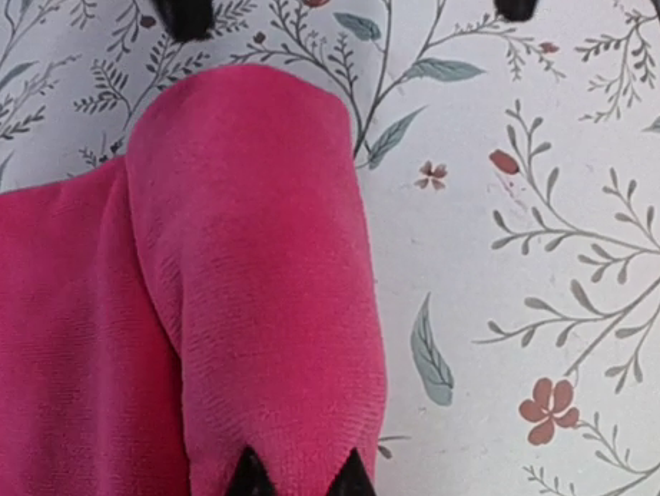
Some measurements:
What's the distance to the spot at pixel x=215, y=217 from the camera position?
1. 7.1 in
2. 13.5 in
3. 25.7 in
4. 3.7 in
4. 3.7 in
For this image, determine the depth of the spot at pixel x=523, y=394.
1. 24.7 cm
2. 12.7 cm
2. 12.7 cm
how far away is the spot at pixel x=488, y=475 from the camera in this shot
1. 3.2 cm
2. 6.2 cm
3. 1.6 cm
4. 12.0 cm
4. 12.0 cm
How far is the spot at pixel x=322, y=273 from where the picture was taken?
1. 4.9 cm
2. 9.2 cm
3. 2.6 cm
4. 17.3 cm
2. 9.2 cm
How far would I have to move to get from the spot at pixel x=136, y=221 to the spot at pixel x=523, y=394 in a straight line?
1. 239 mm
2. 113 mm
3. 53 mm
2. 113 mm
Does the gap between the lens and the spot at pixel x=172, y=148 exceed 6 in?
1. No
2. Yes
1. No
